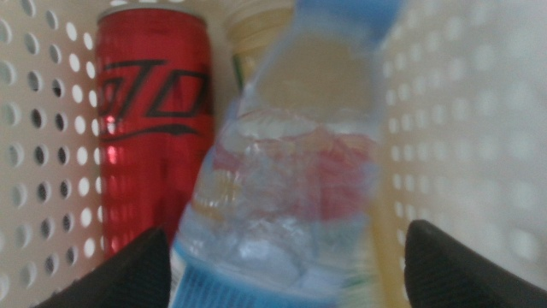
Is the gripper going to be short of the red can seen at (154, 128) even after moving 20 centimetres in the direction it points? No.
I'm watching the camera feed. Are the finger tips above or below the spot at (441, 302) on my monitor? Above.
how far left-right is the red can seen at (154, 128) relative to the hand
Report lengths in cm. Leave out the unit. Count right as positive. -6.2
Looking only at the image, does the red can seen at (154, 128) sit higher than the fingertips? Yes.
